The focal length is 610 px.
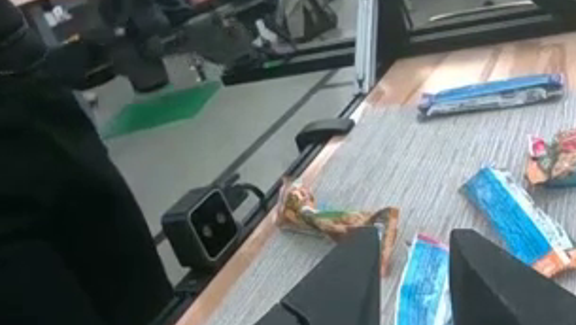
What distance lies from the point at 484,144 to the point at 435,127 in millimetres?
68

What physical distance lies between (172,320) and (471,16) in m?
0.546

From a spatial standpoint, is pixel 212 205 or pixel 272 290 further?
pixel 212 205

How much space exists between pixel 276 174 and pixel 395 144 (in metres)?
0.115

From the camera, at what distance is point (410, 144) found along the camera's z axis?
55.1 centimetres

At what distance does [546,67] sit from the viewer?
1.986 feet

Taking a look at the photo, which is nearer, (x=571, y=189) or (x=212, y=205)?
(x=571, y=189)

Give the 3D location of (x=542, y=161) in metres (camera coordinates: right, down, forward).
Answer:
(0.180, -0.001, 0.416)

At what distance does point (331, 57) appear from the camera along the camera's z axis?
2.682ft

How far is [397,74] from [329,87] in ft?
0.315

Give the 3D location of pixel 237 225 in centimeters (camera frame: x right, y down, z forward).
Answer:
(-3.8, 4.9, 48.7)

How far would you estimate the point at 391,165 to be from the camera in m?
0.524

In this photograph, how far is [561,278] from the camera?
32.9cm

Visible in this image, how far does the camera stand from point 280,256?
0.448 meters

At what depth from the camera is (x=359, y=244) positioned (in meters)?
0.097

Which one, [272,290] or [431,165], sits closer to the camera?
[272,290]

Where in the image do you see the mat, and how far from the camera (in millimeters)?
(405, 180), 492 millimeters

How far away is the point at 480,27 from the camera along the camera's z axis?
2.390 feet
